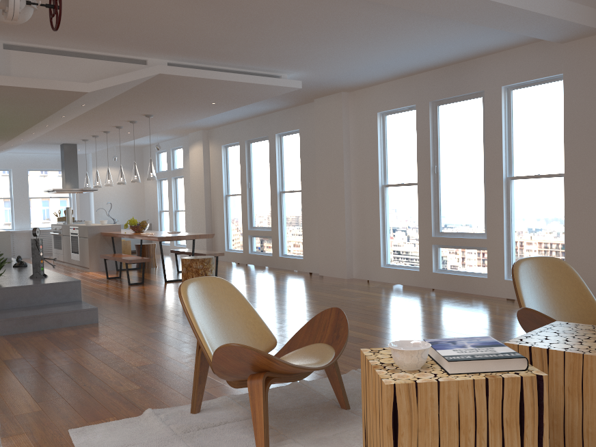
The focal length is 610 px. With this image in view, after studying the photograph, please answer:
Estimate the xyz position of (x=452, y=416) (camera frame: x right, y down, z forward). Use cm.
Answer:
(50, 63, 196)

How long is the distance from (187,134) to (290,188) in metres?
3.94

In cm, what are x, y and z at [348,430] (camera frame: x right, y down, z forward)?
(25, 100, 290)

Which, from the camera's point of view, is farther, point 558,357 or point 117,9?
point 117,9

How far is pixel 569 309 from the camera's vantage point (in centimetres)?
360

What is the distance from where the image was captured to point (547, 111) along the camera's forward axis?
20.5 feet

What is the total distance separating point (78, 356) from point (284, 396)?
77.9 inches

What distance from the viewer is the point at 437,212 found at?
7518 mm

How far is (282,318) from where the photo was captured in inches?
233

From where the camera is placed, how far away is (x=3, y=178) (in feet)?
48.6

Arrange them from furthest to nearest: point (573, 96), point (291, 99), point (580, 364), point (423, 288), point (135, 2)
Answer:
1. point (291, 99)
2. point (423, 288)
3. point (573, 96)
4. point (135, 2)
5. point (580, 364)

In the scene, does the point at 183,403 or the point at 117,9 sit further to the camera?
the point at 117,9

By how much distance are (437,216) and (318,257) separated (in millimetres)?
2590

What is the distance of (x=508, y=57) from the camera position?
6.49m

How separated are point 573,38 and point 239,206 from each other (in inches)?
288

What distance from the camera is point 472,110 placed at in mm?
7022

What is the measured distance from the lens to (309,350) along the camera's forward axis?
307 cm

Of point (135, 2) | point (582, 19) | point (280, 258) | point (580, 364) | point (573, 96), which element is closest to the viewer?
point (580, 364)

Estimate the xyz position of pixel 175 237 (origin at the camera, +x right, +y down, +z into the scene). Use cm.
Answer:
(-176, 20, 882)

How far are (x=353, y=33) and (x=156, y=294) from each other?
4.15 m

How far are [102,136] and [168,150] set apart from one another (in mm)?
2821

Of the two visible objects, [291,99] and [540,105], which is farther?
[291,99]

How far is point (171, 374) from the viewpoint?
13.3 ft
